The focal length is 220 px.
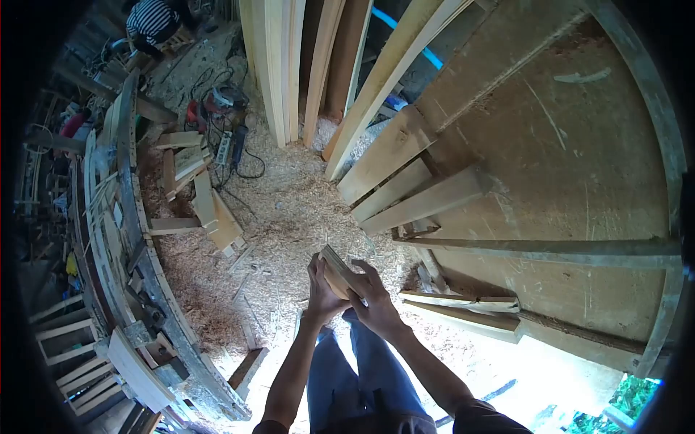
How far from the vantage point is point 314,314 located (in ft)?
1.506

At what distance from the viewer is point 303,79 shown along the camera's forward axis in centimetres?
66.1

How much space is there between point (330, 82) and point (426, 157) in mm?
619

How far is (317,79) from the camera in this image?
2.065 feet

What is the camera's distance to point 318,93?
70.4 centimetres

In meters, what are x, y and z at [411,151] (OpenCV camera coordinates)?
(0.150, -0.195, 0.573)

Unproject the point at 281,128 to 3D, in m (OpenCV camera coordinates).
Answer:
(-0.344, -0.437, 0.928)

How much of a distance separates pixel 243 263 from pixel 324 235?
0.523 m

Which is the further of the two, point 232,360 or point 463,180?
point 232,360

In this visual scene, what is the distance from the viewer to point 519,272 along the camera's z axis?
1.609 ft

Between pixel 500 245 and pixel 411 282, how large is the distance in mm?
857

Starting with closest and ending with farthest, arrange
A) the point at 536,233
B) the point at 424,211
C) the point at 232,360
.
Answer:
the point at 536,233 < the point at 424,211 < the point at 232,360

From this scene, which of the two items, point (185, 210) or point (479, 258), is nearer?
point (479, 258)

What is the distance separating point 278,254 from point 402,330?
0.954 m

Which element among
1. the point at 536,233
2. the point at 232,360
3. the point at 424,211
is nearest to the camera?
the point at 536,233

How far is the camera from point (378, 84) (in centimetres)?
42.0

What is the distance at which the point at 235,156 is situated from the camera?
3.626 feet

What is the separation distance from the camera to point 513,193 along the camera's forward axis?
40.3 cm

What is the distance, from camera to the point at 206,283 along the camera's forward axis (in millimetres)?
1077

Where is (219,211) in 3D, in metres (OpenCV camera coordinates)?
(-0.783, -0.070, 1.113)

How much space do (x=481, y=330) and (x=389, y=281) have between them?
605 millimetres

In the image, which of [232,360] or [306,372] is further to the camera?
[232,360]

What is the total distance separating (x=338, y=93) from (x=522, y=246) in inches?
37.51
